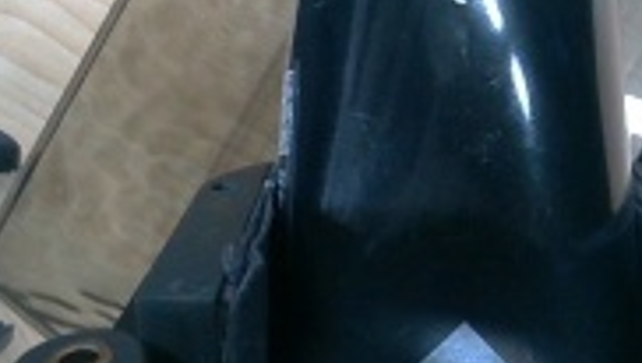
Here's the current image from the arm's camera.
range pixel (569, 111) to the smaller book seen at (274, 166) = not in the image
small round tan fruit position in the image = no small round tan fruit in view
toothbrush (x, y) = not in view
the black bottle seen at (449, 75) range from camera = 82mm
